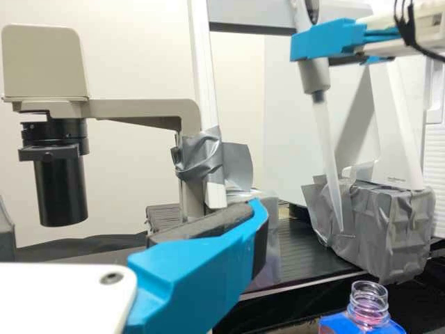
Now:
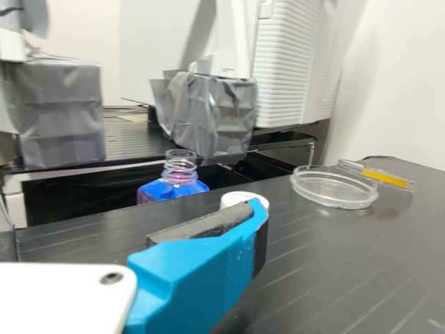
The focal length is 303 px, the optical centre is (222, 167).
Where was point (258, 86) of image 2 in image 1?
[433, 194]
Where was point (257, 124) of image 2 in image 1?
[435, 233]
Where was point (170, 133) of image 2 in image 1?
[326, 240]
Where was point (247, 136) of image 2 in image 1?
[424, 249]
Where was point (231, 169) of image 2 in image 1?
hidden
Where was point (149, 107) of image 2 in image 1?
[292, 203]
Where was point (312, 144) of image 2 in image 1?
out of view
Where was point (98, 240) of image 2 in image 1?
out of view
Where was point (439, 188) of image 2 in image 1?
out of view
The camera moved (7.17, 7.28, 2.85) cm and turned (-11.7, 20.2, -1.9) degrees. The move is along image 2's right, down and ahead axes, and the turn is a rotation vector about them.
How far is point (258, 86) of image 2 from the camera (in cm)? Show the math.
Same point in image 1: (433, 194)
Lens distortion: small
Corrected for the turn = (433, 194) rotated by (11.7, -20.2, 1.9) degrees = (301, 136)
Shift in y = 136 - 86 = 50 px
Pixels from centre = 136 - 167 = -31 px
Depth = (focal length * move down - pixels from centre * move ahead) / shift = (303 * 7.28 - (-31) * 2.85) / 50 = (2205.84 - (-88.35)) / 50 = 2294.19 / 50 = 45.9 cm
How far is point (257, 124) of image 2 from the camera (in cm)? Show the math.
Same point in image 1: (435, 233)
Lens distortion: small
Corrected for the turn = (435, 233) rotated by (11.7, -20.2, 1.9) degrees = (299, 169)
Shift in y = 169 - 124 = 45 px
Pixels from centre = 169 - 167 = 2 px
Depth = (focal length * move down - pixels from centre * move ahead) / shift = (303 * 7.28 - 2 * 2.85) / 45 = (2205.84 - 5.7) / 45 = 2200.14 / 45 = 48.9 cm
